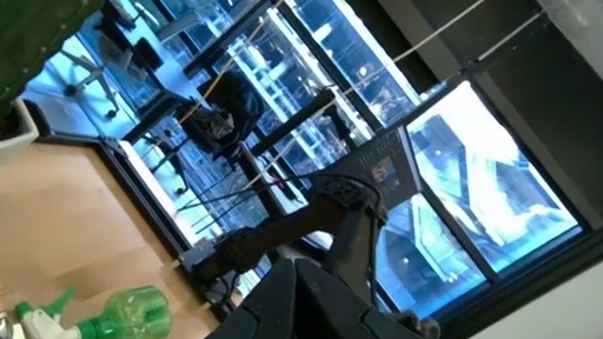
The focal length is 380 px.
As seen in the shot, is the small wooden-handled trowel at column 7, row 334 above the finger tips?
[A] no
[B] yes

A

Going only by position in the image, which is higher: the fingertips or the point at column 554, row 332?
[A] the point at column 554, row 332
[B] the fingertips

B

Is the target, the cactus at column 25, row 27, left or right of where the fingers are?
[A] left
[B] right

A

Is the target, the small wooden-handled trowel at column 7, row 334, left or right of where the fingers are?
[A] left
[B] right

A

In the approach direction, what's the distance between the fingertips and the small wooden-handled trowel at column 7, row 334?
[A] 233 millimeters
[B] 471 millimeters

A

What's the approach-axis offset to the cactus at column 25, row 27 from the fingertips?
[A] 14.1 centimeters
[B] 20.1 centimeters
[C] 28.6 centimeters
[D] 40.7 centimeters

C

